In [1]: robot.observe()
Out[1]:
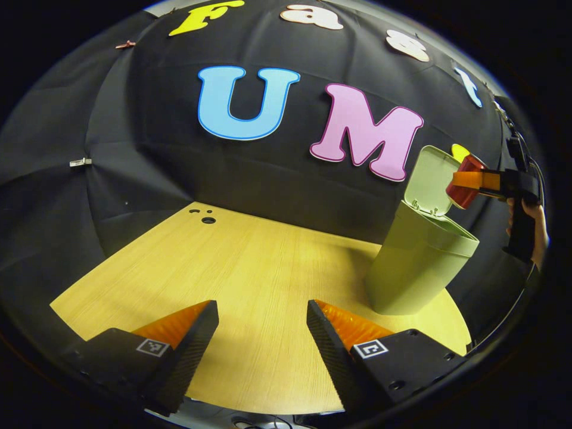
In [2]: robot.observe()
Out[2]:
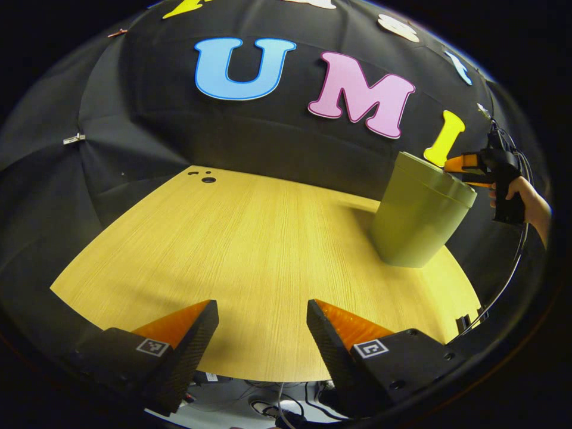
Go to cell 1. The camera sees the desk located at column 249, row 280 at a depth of 17.2 inches.
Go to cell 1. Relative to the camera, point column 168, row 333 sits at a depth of 3.1 inches.
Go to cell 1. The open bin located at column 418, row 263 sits 12.0 inches from the camera.
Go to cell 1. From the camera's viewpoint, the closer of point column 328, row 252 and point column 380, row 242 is point column 328, row 252.
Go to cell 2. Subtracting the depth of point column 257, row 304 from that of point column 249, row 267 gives 2.9 inches.
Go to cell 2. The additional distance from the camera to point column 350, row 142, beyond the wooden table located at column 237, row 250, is 9.0 inches.
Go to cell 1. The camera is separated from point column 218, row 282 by 15.9 inches.
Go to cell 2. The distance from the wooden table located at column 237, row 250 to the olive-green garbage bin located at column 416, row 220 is 15.9 inches.
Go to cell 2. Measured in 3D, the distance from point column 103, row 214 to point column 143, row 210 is 14.2 inches.
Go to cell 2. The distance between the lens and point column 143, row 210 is 16.7 inches.
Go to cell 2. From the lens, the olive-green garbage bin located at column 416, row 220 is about 13.9 inches away.
